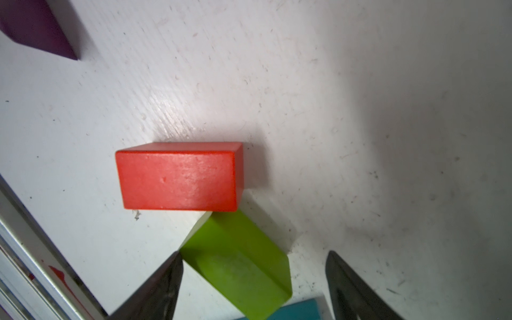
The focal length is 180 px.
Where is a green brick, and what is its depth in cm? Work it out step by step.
Position in the image: (232, 254)
Endpoints: (201, 225), (284, 302)
Size in the image = sqrt((284 - 201)**2 + (302 - 225)**2) = 113 px
True size ~ 5.8 cm
Distance = focal length * true size / size in the image = 180 * 5.8 / 113 = 9.2 cm
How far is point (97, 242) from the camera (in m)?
0.133
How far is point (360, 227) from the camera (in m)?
0.117
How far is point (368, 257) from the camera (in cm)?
12.1
